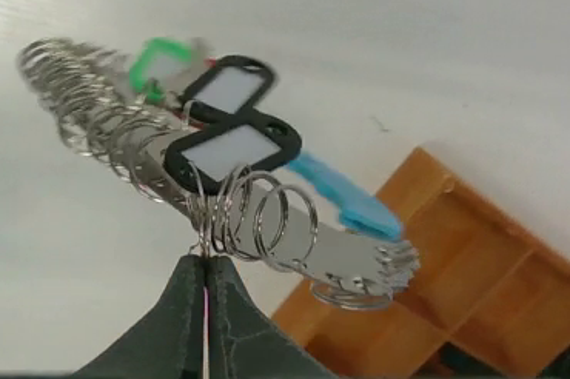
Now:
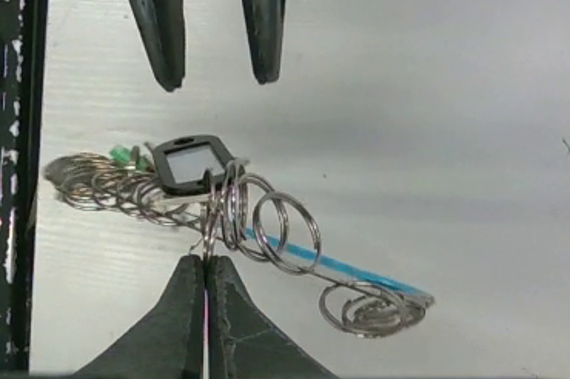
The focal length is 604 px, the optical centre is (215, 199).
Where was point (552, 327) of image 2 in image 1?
[401, 81]
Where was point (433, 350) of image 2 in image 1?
[295, 95]
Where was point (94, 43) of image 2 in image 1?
out of view
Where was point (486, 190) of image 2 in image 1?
out of view
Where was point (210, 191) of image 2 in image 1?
moved
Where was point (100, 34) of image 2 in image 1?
out of view
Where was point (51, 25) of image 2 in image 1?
out of view
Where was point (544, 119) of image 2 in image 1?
out of view
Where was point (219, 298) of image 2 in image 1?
on the gripper
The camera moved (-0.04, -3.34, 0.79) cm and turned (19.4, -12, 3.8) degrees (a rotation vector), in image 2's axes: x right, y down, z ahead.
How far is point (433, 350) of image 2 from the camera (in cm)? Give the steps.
In image 1: (295, 95)
Lens distortion: small
Corrected for the turn = (295, 95) rotated by (-19.4, 12, -3.8) degrees = (430, 292)
Disparity in y = 292 - 350 = -58 px
Pixels from centre = 292 - 199 = 93 px
Depth = (focal length * move down - pixels from centre * move ahead) / disparity = (604 * (-3.34) - 93 * 0.79) / (-58) = (-2017.36 - 73.47) / (-58) = -2090.83 / (-58) = 36.0 cm
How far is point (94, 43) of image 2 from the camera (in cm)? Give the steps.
In image 1: out of view, so can't triangulate
Depth by eye ~ 35.6 cm
